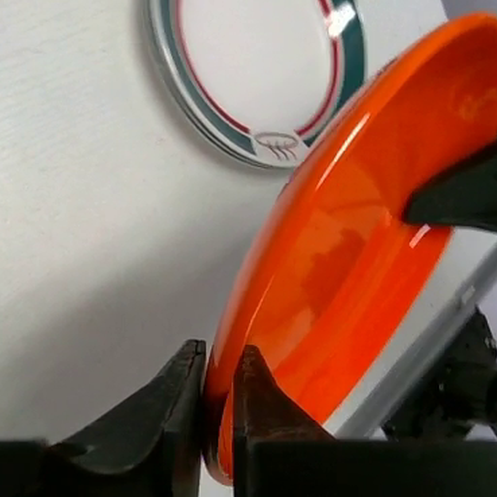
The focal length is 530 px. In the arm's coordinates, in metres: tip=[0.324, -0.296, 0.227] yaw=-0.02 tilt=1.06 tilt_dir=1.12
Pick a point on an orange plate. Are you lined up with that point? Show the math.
Orange plate: pixel (336, 270)
Going straight down, the gripper lands at: (23, 329)
Offset right in the image ~ 0.072 m
Offset up in the image ~ 0.029 m
Image right, in the arm's axes = (cos(yaw), sin(yaw)) = (cos(-0.02), sin(-0.02)) = (1.000, -0.020)
Image up, in the arm's axes = (-sin(yaw), cos(yaw)) = (0.020, 1.000)
Move = offset right * image right + offset up * image up = 0.072 * (1.000, -0.020) + 0.029 * (0.020, 1.000) = (0.073, 0.028) m
Target = tip + move = (0.324, -0.296) + (0.073, 0.028) = (0.397, -0.268) m
Length of the move = sqrt(0.073**2 + 0.028**2) = 0.078 m
Lined up (within 0.02 m)? 0.078 >= 0.02, so no
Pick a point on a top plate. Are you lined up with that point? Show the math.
Top plate: pixel (260, 45)
Going straight down, the gripper lands at: (23, 329)
Offset right in the image ~ 0.166 m
Offset up in the image ~ 0.216 m
Image right, in the arm's axes = (cos(yaw), sin(yaw)) = (cos(-0.02), sin(-0.02)) = (1.000, -0.020)
Image up, in the arm's axes = (-sin(yaw), cos(yaw)) = (0.020, 1.000)
Move = offset right * image right + offset up * image up = 0.166 * (1.000, -0.020) + 0.216 * (0.020, 1.000) = (0.170, 0.213) m
Target = tip + move = (0.324, -0.296) + (0.170, 0.213) = (0.494, -0.083) m
Length of the move = sqrt(0.170**2 + 0.213**2) = 0.273 m
Lined up (within 0.02 m)? 0.273 >= 0.02, so no
